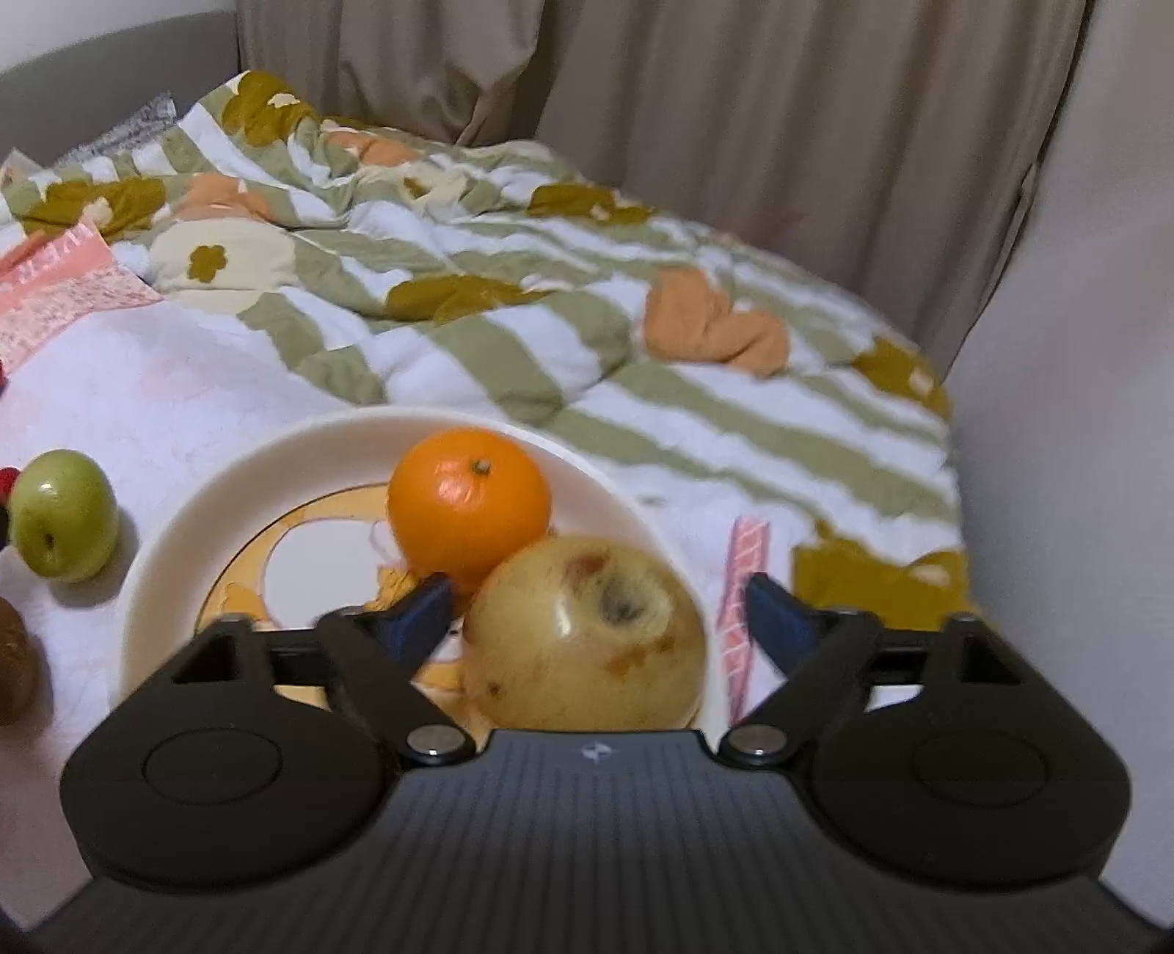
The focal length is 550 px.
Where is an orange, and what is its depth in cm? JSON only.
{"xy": [467, 494], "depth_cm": 17.3}
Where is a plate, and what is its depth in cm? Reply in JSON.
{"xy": [287, 538], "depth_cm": 18.8}
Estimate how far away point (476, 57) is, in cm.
95.4
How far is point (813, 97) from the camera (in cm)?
90.0
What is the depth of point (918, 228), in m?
0.999
